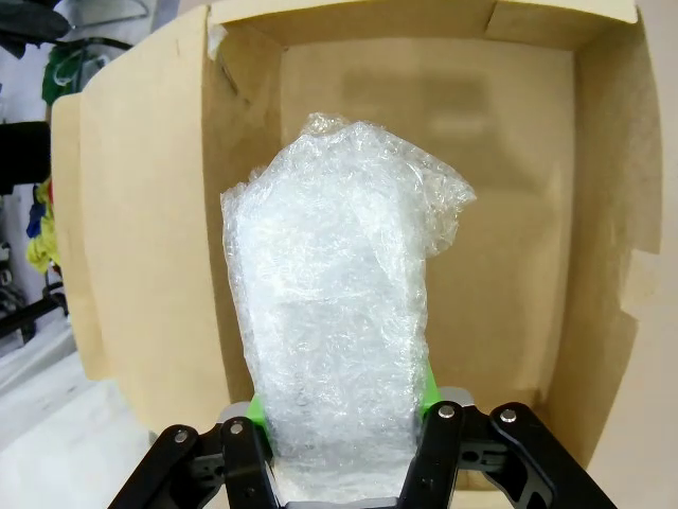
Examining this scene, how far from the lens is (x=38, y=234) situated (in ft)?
3.713

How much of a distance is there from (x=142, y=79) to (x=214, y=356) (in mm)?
143

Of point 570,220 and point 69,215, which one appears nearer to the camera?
point 570,220

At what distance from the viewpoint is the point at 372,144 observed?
94 millimetres

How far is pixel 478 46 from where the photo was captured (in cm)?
18.7

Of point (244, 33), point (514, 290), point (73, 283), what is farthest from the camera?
point (73, 283)

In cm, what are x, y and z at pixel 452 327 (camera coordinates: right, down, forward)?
(6.9, 4.1, 23.3)

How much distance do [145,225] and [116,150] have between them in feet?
0.172

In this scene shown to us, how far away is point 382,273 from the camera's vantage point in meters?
0.098

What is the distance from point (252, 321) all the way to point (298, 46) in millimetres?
177

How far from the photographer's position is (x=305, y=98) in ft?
0.706

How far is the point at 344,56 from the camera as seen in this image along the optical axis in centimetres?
20.3

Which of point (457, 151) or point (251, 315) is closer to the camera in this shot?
point (251, 315)

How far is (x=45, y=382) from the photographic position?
3.531ft

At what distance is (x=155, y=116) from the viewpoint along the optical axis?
159 mm

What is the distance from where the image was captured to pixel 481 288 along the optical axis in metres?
0.224

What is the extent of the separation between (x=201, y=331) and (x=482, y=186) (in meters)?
0.169

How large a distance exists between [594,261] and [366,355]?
147 mm

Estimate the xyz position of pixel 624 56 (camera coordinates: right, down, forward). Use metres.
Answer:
(0.124, -0.090, 0.119)

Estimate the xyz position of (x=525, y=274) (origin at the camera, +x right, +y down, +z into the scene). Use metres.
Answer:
(0.111, 0.008, 0.217)

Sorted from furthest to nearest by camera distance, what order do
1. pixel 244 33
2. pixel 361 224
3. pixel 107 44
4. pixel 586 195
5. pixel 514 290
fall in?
1. pixel 107 44
2. pixel 514 290
3. pixel 586 195
4. pixel 244 33
5. pixel 361 224

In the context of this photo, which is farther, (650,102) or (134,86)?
(134,86)

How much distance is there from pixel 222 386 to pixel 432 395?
0.110m
